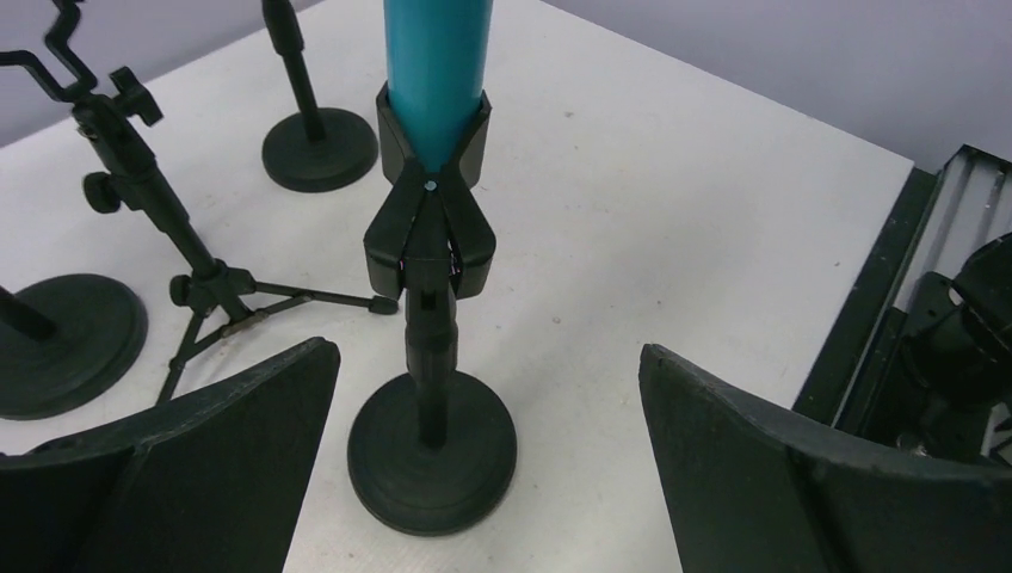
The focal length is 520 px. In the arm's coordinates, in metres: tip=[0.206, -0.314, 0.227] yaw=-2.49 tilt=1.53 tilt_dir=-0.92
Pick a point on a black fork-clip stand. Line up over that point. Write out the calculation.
Black fork-clip stand: pixel (433, 435)
Spot straight below the gripper: (476, 523)
Offset right in the image ≈ -0.028 m
Offset up in the image ≈ 0.043 m
Image right, in the arm's axes = (cos(yaw), sin(yaw)) = (cos(-2.49), sin(-2.49)) = (-0.795, -0.606)
Image up, in the arm's axes = (-sin(yaw), cos(yaw)) = (0.606, -0.795)
Move = offset right × image right + offset up × image up = -0.028 × (-0.795, -0.606) + 0.043 × (0.606, -0.795) = (0.048, -0.017) m
Target = tip + move = (0.206, -0.314) + (0.048, -0.017) = (0.254, -0.331) m
Distance to move = √(0.048² + (-0.017)²) = 0.051 m
Lined up already (within 0.02 m)? 0.051 ≥ 0.02, so no
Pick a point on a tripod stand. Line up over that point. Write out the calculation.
Tripod stand: pixel (135, 188)
Spot straight below the gripper: (476, 523)
Offset right in the image ≈ -0.183 m
Offset up in the image ≈ 0.122 m
Image right, in the arm's axes = (cos(yaw), sin(yaw)) = (cos(-2.49), sin(-2.49)) = (-0.795, -0.606)
Image up, in the arm's axes = (-sin(yaw), cos(yaw)) = (0.606, -0.795)
Move = offset right × image right + offset up × image up = -0.183 × (-0.795, -0.606) + 0.122 × (0.606, -0.795) = (0.219, 0.014) m
Target = tip + move = (0.206, -0.314) + (0.219, 0.014) = (0.425, -0.300) m
Distance to move = √(0.219² + 0.014²) = 0.219 m
Lined up already (within 0.02 m)? 0.219 ≥ 0.02, so no
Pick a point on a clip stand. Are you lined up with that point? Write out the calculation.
Clip stand: pixel (75, 316)
Spot straight below the gripper: (476, 523)
Offset right in the image ≈ -0.297 m
Offset up in the image ≈ 0.128 m
Image right, in the arm's axes = (cos(yaw), sin(yaw)) = (cos(-2.49), sin(-2.49)) = (-0.795, -0.606)
Image up, in the arm's axes = (-sin(yaw), cos(yaw)) = (0.606, -0.795)
Move = offset right × image right + offset up × image up = -0.297 × (-0.795, -0.606) + 0.128 × (0.606, -0.795) = (0.314, 0.078) m
Target = tip + move = (0.206, -0.314) + (0.314, 0.078) = (0.520, -0.236) m
Distance to move = √(0.314² + 0.078²) = 0.324 m
Lined up (within 0.02 m)? 0.324 ≥ 0.02, so no
